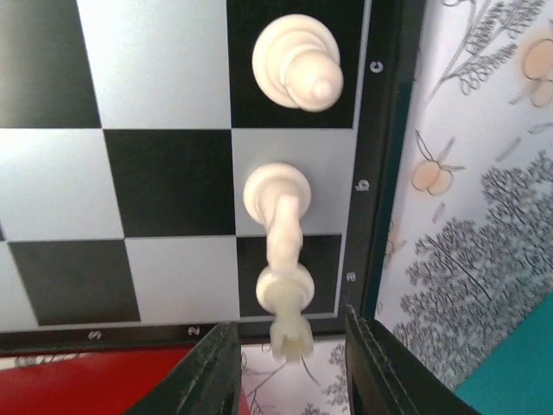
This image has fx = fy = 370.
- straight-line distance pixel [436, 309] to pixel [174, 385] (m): 0.120
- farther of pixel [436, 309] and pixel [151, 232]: pixel [436, 309]
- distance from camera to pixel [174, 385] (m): 0.063
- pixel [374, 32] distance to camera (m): 0.087
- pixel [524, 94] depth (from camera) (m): 0.112
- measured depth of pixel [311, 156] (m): 0.100
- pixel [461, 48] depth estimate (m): 0.105
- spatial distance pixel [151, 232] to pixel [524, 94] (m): 0.121
